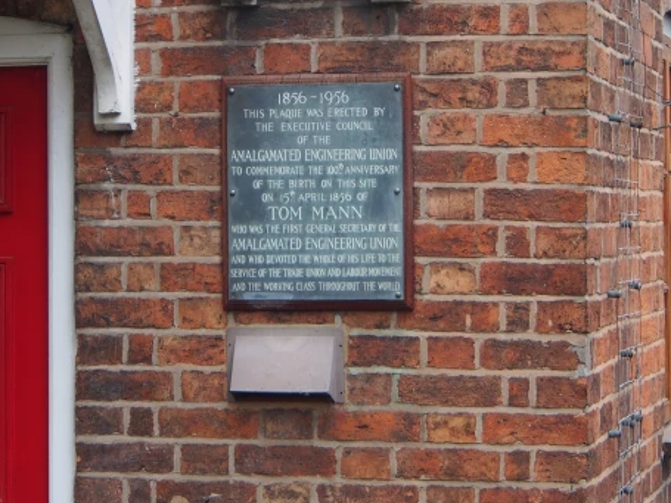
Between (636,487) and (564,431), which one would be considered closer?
(564,431)

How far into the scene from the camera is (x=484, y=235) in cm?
438

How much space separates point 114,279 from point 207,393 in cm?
42

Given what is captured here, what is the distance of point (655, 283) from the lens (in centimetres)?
566

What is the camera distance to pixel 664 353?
595 centimetres

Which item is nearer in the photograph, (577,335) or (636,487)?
(577,335)

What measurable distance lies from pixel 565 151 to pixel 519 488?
3.00 feet

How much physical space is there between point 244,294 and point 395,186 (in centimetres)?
52

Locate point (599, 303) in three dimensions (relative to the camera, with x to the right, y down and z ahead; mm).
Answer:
(730, 143, 4506)

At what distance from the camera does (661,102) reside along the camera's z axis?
582 cm

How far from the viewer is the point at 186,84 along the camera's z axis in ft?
14.9

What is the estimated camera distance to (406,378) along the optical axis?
4431mm

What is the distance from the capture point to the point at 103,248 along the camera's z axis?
4.61 metres

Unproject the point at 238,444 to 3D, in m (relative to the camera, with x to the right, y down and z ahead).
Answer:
(-0.27, 0.53, 4.53)

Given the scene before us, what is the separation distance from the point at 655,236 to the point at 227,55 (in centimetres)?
189

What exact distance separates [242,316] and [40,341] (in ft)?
2.04

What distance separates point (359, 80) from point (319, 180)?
0.29 m

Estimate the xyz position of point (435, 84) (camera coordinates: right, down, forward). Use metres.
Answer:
(0.27, -0.45, 4.40)

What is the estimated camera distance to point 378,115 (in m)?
4.41

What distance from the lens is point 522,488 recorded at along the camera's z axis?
4383 mm
